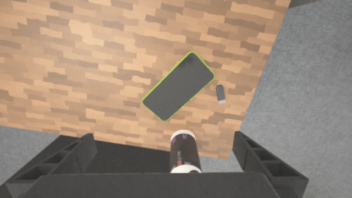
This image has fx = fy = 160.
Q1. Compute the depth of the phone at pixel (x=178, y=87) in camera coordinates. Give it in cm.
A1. Its depth is about 33.1 cm.

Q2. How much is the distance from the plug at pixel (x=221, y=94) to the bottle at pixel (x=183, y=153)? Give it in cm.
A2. Best guess: 14.5 cm.

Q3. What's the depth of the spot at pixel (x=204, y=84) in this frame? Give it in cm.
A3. 32.8 cm from the camera.

